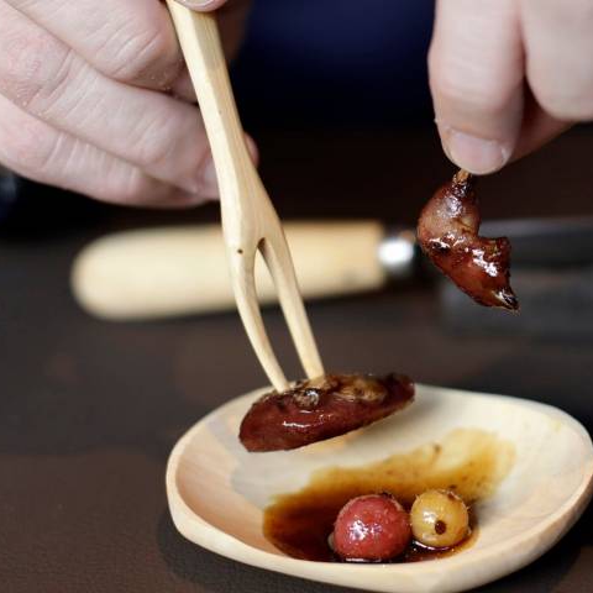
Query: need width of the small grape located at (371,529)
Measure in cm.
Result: I'd put it at 1.5 cm.
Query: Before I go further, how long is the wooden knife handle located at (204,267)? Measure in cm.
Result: I'd say 7.8 cm.
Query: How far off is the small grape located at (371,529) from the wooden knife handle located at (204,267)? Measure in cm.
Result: 12.4 cm
